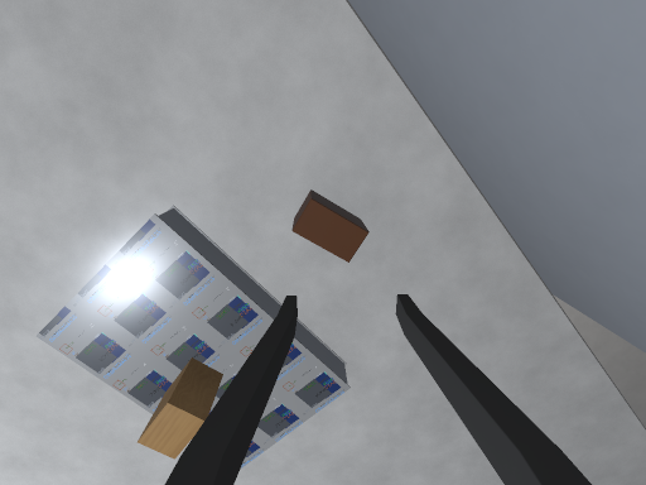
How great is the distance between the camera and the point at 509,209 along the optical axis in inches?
33.78

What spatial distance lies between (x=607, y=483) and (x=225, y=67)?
26.97 inches

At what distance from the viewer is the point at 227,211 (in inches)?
10.86

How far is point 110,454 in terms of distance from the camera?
1.184ft

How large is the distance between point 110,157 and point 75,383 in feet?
0.819

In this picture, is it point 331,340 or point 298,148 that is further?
point 331,340

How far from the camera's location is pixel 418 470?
1.290 ft

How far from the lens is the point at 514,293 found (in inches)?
12.46

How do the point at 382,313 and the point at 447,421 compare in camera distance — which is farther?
the point at 447,421

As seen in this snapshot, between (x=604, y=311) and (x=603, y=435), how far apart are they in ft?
1.884

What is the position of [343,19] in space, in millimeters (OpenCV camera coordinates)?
(16, -171, 233)

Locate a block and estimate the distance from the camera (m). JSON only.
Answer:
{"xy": [329, 226], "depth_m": 0.238}

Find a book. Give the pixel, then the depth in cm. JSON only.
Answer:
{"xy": [184, 318], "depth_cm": 26.9}

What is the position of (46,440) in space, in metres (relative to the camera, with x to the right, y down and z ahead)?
(-0.319, 0.227, 0.350)

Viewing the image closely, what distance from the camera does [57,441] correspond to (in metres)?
0.351

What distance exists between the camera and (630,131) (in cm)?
37.2

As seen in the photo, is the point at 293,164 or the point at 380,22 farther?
the point at 380,22

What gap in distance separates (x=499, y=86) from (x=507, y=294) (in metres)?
0.393

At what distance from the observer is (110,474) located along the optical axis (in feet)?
1.218
